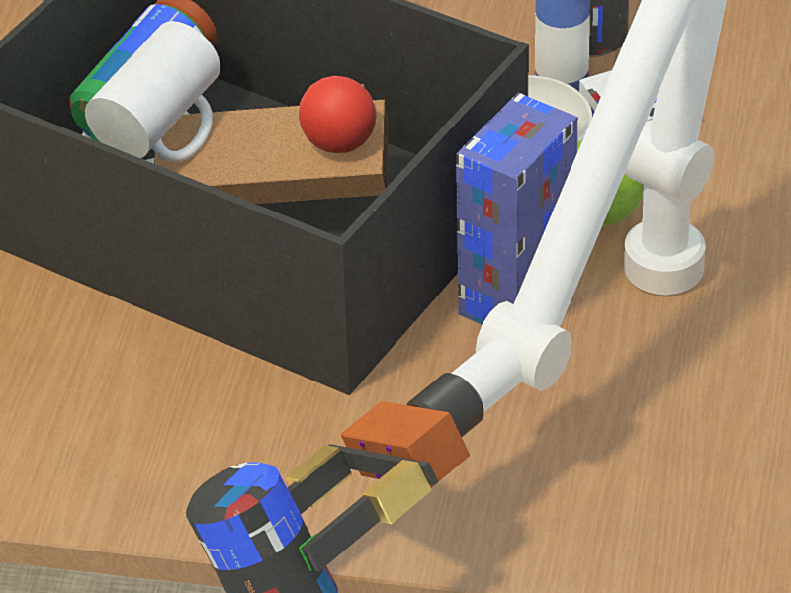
Question: What's the depth of the box seen at (508, 199) in this frame? In m, please.
Answer: 2.79

Question: Estimate how far from the lens the mug seen at (156, 94) is. In m, please.
Answer: 2.89

Question: From the viewpoint of this shot, is the spot at (754, 127) under 1.8 m away? Write 1 for yes and 0 for no.
Answer: 0

Question: does the spot at (12, 160) sit further than 4.4 m away from the lens
Write 1 for yes and 0 for no.
Answer: 0

